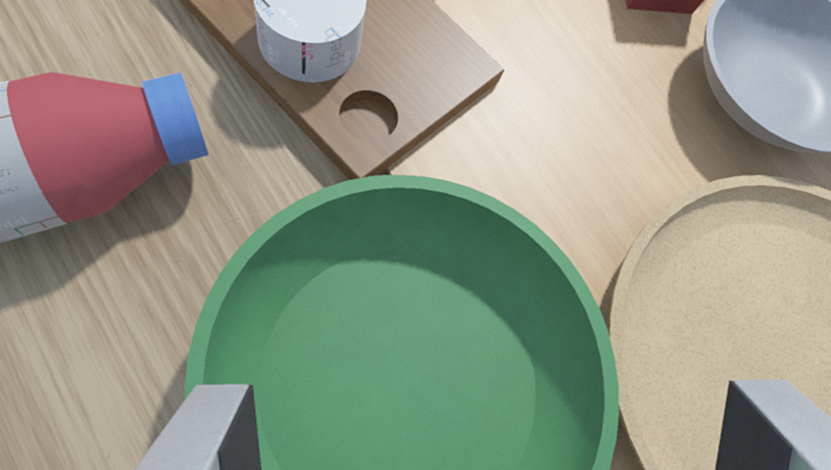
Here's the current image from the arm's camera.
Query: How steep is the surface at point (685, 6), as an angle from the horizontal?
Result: 90°
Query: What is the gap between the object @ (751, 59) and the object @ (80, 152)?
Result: 209mm
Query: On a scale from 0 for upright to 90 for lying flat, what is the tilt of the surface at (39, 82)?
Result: 61°
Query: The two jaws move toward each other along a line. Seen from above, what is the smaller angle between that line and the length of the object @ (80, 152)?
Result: 23°
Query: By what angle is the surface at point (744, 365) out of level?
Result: 0°
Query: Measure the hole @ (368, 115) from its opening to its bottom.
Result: 7mm
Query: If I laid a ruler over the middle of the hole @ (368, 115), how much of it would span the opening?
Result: 24mm
